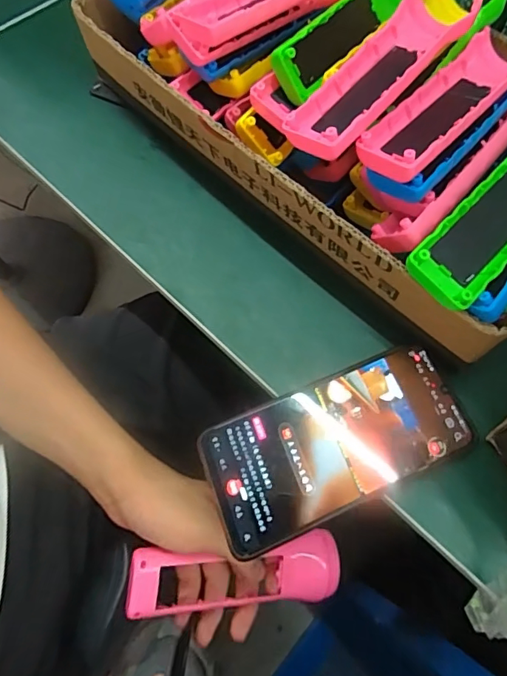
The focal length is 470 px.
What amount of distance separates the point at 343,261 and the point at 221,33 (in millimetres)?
171

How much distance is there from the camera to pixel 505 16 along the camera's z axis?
0.33m

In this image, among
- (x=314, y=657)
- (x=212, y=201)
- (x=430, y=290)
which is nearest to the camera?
(x=430, y=290)

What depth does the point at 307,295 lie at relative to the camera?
357 mm

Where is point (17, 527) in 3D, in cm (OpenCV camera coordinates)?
(-16.8, 13.1, 38.9)

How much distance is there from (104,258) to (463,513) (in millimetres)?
1138

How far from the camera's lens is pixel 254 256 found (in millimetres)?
370

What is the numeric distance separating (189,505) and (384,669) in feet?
2.46

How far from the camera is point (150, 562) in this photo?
36.9cm

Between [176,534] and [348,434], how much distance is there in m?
0.14

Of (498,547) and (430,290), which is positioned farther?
(498,547)

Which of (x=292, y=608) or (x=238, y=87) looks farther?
(x=292, y=608)

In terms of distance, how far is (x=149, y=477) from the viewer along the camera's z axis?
0.37 m

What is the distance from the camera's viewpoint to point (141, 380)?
436mm

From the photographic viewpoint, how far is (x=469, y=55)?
0.933 ft

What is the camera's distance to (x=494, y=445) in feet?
1.00

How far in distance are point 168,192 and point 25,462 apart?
0.24 meters

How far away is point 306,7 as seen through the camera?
1.088 feet

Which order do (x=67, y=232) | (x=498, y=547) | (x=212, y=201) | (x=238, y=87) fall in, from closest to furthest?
1. (x=498, y=547)
2. (x=238, y=87)
3. (x=212, y=201)
4. (x=67, y=232)

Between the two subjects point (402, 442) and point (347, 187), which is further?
point (347, 187)

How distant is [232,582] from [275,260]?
10.30 inches

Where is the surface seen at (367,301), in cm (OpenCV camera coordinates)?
(8.4, -2.9, 33.8)

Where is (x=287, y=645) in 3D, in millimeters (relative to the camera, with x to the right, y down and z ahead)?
(70, 540, 953)
